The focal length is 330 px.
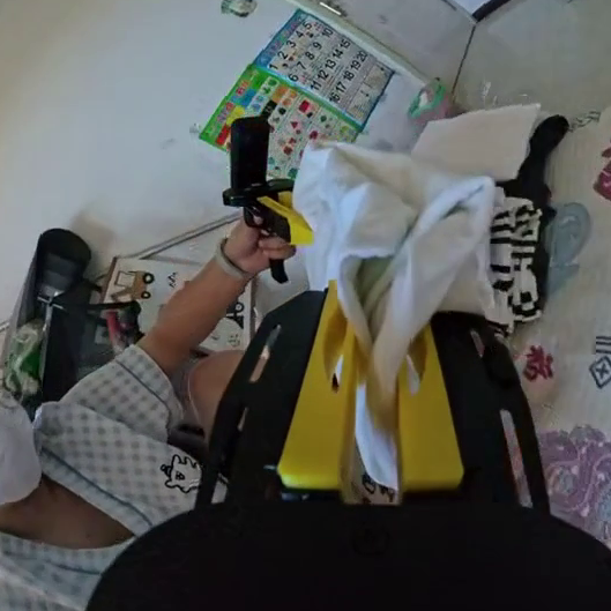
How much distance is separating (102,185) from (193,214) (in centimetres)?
50.6

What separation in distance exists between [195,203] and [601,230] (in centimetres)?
161.7

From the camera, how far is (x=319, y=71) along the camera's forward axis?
61.81 inches

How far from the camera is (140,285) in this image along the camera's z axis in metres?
1.39

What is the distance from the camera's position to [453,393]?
0.233 ft

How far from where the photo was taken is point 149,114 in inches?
56.18

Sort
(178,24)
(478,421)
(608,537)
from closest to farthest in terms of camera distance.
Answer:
(478,421) < (608,537) < (178,24)

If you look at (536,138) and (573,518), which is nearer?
(573,518)

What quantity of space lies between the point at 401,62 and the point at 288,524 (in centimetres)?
229.5

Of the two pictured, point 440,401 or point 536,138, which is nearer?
point 440,401

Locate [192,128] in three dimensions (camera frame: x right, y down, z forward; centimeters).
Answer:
(-61.2, -87.7, 149.1)

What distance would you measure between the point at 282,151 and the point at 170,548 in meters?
1.76

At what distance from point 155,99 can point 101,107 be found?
0.30m

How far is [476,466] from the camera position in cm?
5.6

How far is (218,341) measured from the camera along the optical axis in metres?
1.35

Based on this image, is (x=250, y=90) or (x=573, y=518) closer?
(x=573, y=518)

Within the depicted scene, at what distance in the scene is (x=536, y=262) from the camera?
1.157 ft

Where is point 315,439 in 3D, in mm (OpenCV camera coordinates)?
(2, 29, 69)

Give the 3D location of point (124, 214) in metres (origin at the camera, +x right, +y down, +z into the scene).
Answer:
(-0.912, -0.428, 1.470)

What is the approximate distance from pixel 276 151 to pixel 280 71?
491 mm

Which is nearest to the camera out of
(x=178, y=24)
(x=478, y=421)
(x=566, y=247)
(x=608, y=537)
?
(x=478, y=421)

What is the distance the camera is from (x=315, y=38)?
1.53 m

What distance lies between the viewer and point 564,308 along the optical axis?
31.8 cm
